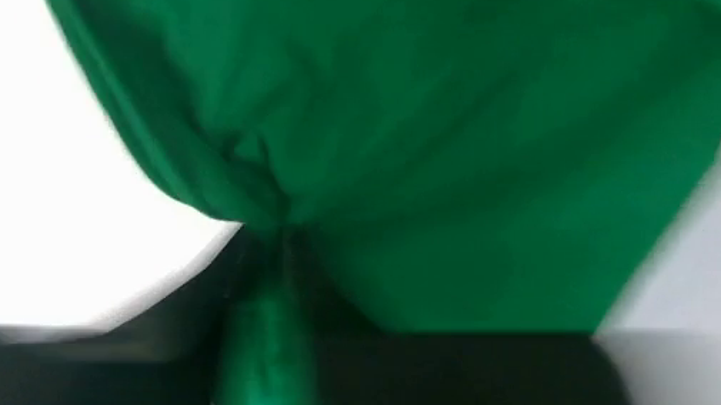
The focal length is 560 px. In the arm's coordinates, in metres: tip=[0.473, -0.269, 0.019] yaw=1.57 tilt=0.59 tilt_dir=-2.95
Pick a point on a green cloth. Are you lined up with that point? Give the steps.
Green cloth: pixel (441, 47)
Spot straight below the gripper: (268, 229)
Error right in the image ≈ 0.040 m
Error up in the image ≈ 0.049 m
Image right, in the arm's axes = (cos(yaw), sin(yaw)) = (cos(1.57), sin(1.57)) = (0.001, 1.000)
Image up, in the arm's axes = (-sin(yaw), cos(yaw)) = (-1.000, 0.001)
Move = error right × image right + error up × image up = 0.040 × (0.001, 1.000) + 0.049 × (-1.000, 0.001) = (-0.049, 0.040) m
Goal = tip + move = (0.473, -0.269) + (-0.049, 0.040) = (0.424, -0.229) m
Distance to move = √((-0.049)² + 0.040²) = 0.063 m
Lined up (within 0.02 m)? 0.063 ≥ 0.02, so no
